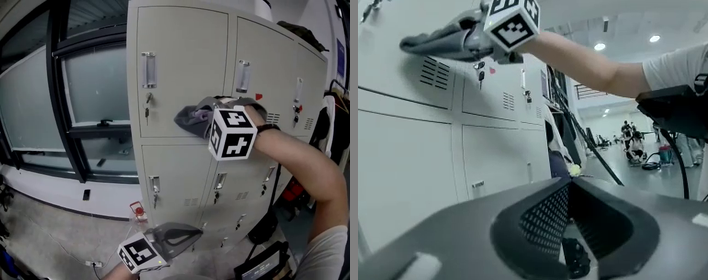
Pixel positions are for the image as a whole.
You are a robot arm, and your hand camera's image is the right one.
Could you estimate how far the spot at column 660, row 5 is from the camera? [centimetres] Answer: About 61.7 cm.
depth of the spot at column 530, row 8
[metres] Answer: About 0.156 m.
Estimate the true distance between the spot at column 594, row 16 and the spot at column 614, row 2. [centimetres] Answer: About 28.2 cm.
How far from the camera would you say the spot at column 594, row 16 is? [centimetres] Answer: About 108.7 cm.
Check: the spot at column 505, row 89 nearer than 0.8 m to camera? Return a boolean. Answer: True
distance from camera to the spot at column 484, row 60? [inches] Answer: About 15.7 in.
